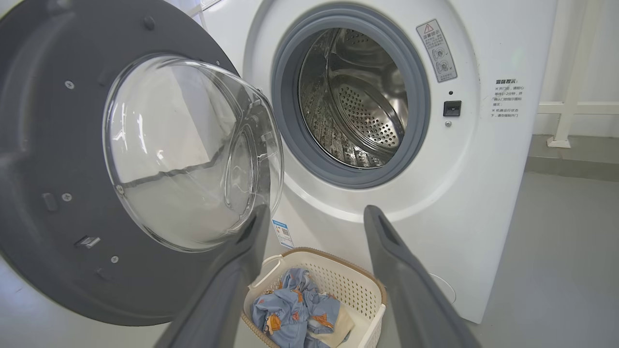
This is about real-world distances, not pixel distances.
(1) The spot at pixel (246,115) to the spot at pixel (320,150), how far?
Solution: Approx. 25.3 centimeters
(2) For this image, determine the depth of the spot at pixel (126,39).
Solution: Approx. 24.3 centimeters
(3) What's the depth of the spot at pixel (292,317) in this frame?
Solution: Approx. 45.4 centimeters
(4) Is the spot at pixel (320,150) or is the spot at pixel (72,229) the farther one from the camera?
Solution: The spot at pixel (320,150)
